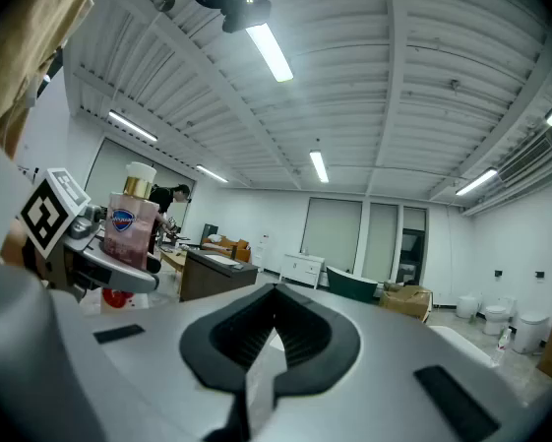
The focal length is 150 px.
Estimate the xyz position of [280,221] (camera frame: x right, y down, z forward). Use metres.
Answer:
(0.149, 0.030, 4.499)

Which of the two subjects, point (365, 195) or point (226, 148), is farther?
point (365, 195)

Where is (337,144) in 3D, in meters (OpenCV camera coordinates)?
(1.020, -1.280, 2.190)

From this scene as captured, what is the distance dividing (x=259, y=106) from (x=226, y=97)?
0.48m

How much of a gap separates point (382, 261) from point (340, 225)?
4.657 feet

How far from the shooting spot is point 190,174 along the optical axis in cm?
475.2

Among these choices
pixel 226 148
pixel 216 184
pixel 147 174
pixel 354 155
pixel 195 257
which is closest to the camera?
pixel 147 174

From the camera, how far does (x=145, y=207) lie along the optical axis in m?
0.15

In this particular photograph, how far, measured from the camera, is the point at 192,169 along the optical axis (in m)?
4.74

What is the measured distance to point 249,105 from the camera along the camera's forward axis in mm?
1729

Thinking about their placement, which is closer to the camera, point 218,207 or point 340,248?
point 340,248

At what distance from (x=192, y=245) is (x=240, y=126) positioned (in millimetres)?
4754

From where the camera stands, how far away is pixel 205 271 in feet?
4.68

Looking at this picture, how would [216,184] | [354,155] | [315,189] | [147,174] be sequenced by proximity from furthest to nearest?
[216,184] > [315,189] > [354,155] > [147,174]

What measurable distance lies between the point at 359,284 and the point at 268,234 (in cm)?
285.7

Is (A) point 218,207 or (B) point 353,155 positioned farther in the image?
(A) point 218,207

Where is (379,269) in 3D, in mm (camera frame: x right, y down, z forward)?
(2596, 1244, 3215)

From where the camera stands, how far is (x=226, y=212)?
5.45 m

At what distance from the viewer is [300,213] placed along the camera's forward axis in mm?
4296

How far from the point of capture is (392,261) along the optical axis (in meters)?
3.11

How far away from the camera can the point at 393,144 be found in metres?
1.74

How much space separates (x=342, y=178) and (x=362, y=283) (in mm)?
2423

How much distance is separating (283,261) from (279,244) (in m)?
0.75
